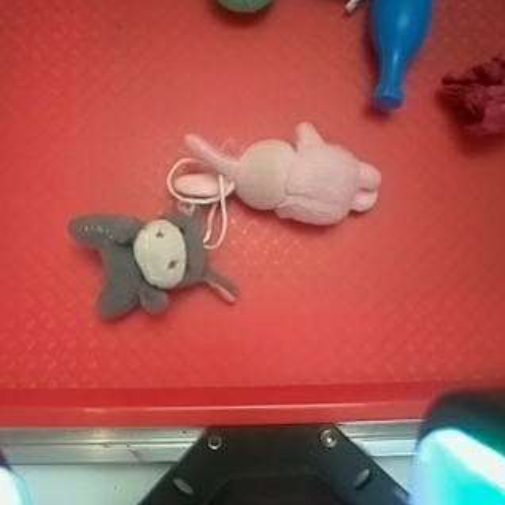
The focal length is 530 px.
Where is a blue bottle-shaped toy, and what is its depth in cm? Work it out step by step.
Position in the image: (400, 5)
Opposite edges: (371, 11), (431, 16)
Size in the image = sqrt((431 - 371)**2 + (16 - 11)**2) = 60 px
True size ~ 3.3 cm
Distance from the camera = focal length * true size / size in the image = 530 * 3.3 / 60 = 29.1 cm
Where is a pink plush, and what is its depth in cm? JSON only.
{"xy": [302, 177], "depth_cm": 26.1}
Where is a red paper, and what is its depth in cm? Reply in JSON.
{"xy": [493, 91], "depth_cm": 26.7}
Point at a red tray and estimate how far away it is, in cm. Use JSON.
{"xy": [2, 72], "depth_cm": 29.6}
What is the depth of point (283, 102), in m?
0.300
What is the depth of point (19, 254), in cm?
28.9
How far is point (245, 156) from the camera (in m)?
0.269
